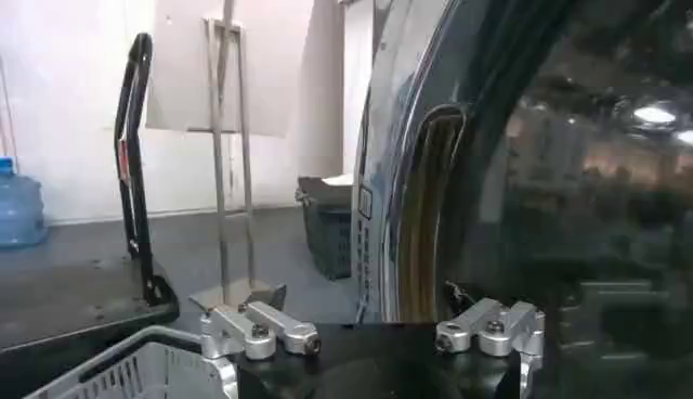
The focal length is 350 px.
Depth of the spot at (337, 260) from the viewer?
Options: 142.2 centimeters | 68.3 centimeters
142.2 centimeters
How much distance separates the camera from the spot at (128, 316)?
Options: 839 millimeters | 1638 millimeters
839 millimeters
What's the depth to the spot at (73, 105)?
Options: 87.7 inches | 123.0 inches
87.7 inches
